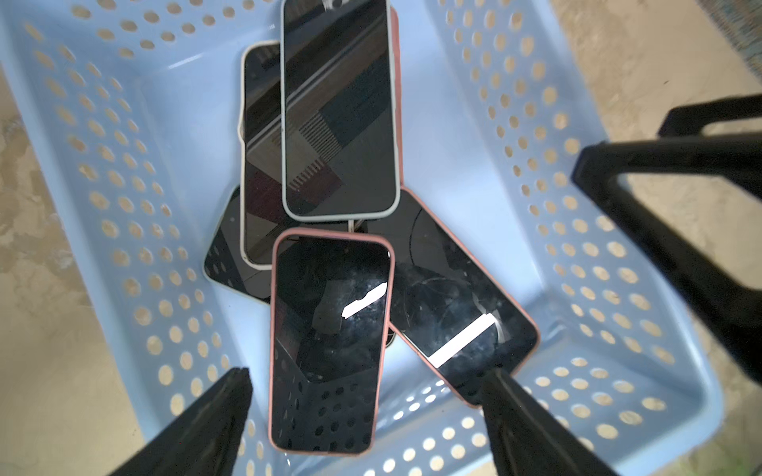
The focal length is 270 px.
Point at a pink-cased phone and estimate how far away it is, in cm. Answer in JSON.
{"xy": [297, 232], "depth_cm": 16.2}
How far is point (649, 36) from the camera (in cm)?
22.6
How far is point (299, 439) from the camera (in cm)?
17.5
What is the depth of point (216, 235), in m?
0.18
